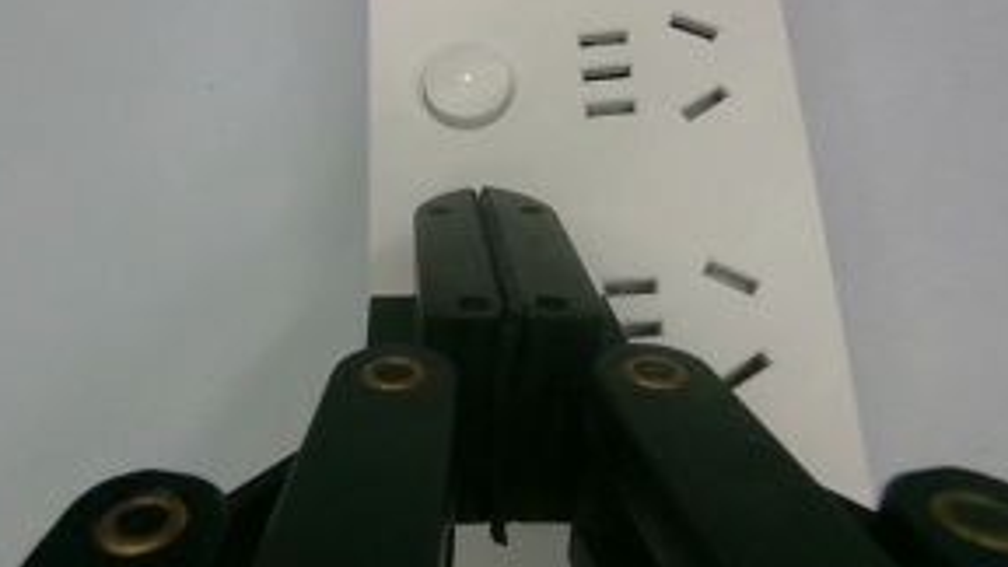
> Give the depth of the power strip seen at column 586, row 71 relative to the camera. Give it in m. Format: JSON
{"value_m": 0.13}
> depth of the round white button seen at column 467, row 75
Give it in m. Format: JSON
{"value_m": 0.13}
